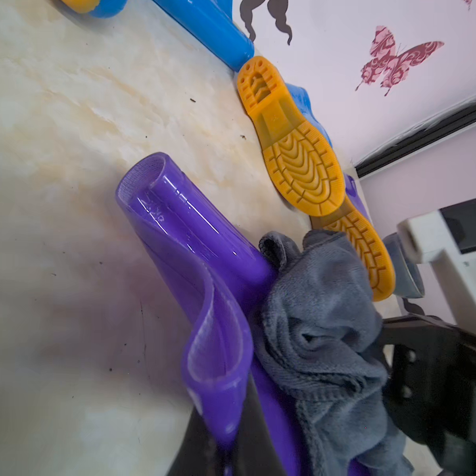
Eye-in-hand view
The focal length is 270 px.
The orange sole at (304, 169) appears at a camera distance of 363mm.
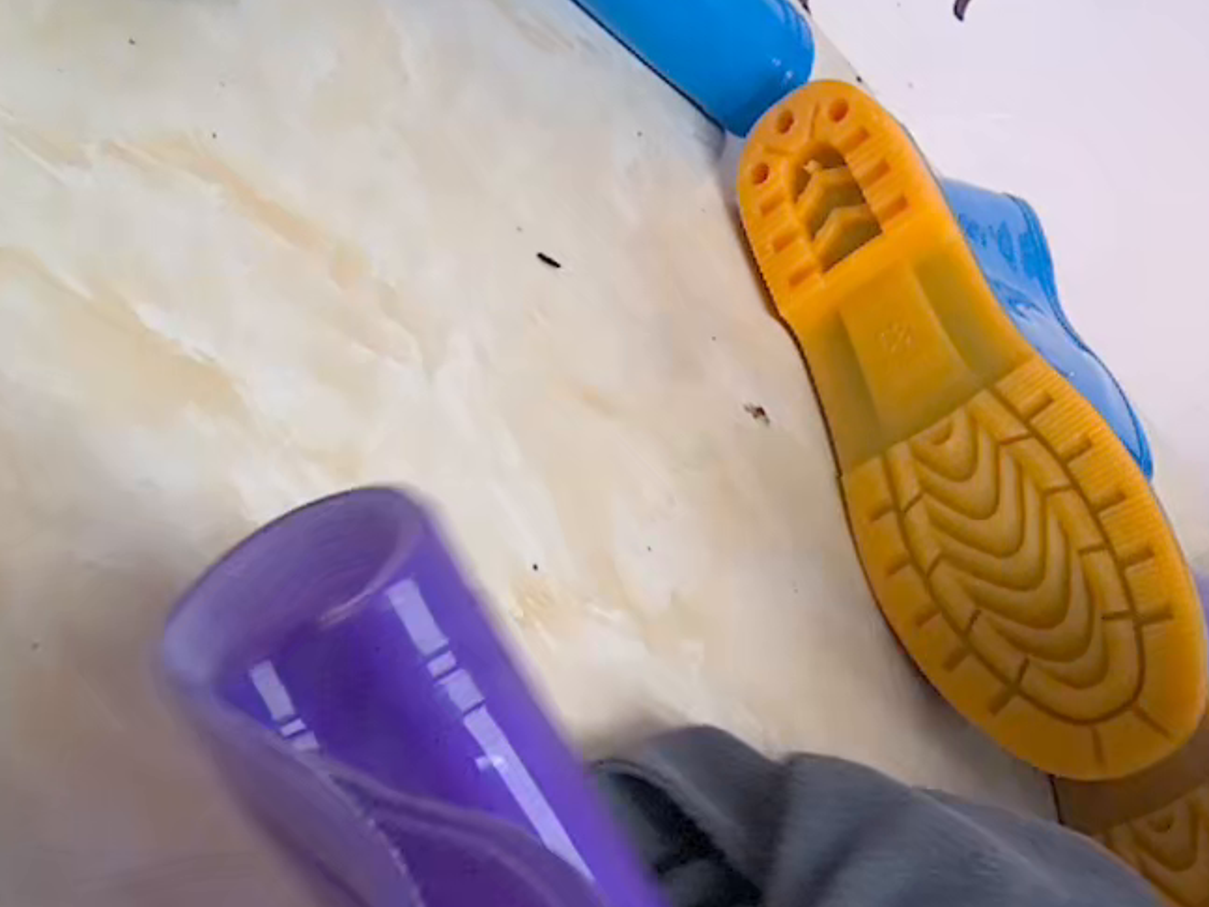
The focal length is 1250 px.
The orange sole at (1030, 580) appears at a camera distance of 384mm.
